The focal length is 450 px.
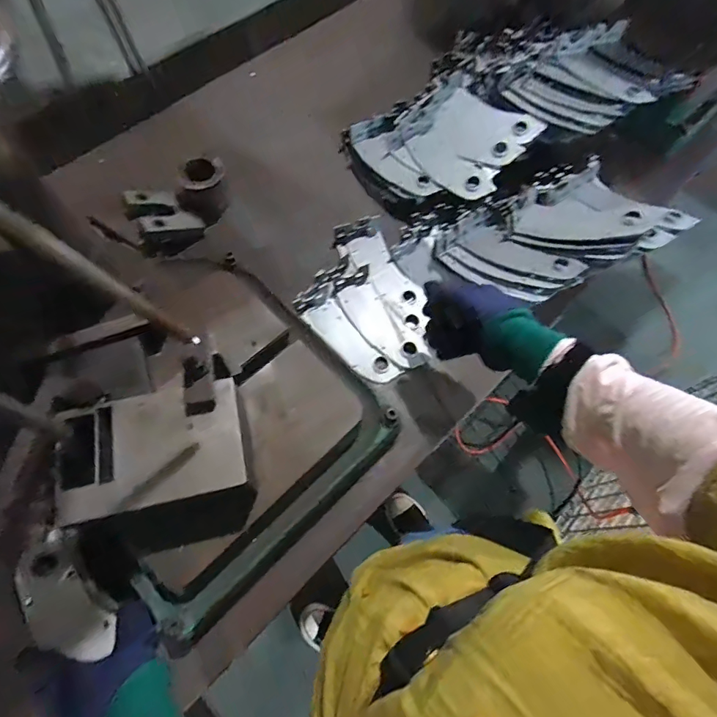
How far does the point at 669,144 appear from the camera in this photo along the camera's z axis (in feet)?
2.630

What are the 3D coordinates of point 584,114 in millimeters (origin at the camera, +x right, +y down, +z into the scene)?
(376, -406, 743)

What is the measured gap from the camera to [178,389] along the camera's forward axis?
48.1 centimetres

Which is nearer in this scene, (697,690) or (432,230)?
(697,690)

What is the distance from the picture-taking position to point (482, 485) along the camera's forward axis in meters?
1.379

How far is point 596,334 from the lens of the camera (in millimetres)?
1865

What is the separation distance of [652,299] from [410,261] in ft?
4.484

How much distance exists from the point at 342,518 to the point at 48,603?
0.342 metres

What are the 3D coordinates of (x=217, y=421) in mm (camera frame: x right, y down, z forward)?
(-150, 68, 476)

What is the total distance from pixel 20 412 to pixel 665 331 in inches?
76.99

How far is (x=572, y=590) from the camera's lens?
0.224 meters

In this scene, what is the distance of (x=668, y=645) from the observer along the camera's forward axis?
0.185 m

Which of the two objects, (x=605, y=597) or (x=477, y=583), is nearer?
(x=605, y=597)

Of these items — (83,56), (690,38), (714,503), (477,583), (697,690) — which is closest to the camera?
(697,690)

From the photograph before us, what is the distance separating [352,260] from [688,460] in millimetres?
527

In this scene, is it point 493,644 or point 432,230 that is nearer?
point 493,644

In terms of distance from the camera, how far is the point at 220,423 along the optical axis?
475mm

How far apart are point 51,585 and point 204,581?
0.516ft

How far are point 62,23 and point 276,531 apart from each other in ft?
3.857

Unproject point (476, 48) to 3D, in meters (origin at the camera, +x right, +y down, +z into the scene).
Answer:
(0.218, -0.571, 0.821)

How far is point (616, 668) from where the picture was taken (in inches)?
7.10

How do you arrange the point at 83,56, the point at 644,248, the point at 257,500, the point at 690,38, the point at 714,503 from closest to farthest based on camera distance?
the point at 714,503, the point at 257,500, the point at 644,248, the point at 690,38, the point at 83,56

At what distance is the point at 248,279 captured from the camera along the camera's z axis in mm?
651
